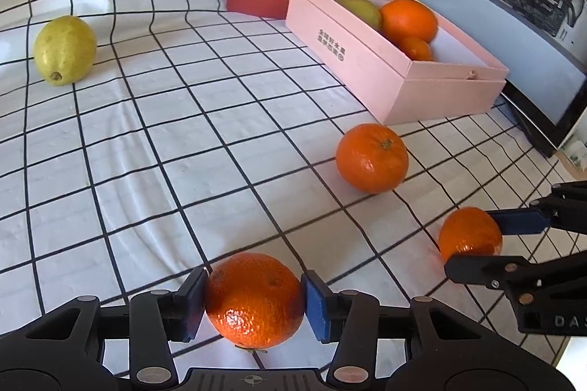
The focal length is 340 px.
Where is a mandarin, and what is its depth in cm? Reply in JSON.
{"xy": [253, 300], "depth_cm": 12.4}
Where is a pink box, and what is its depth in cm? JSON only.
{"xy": [398, 81], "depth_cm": 24.2}
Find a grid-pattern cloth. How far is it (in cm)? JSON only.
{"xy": [116, 171], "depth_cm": 20.7}
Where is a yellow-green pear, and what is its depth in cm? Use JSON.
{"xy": [65, 50], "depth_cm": 22.4}
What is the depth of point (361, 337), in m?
0.07
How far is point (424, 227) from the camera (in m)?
0.21
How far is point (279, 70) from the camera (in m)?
0.30
